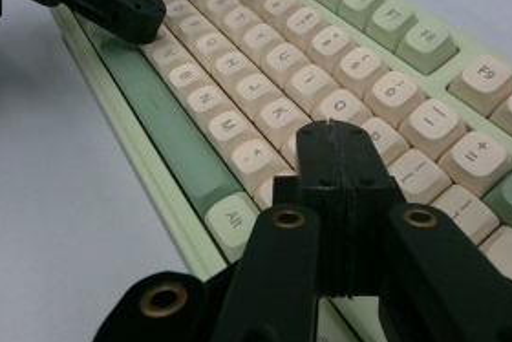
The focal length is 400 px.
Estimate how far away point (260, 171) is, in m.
0.141
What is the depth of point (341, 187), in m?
0.075
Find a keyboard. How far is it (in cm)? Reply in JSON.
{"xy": [293, 46], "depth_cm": 17.5}
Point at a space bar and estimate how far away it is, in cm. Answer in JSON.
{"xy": [207, 180], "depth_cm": 14.5}
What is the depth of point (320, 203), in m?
0.075
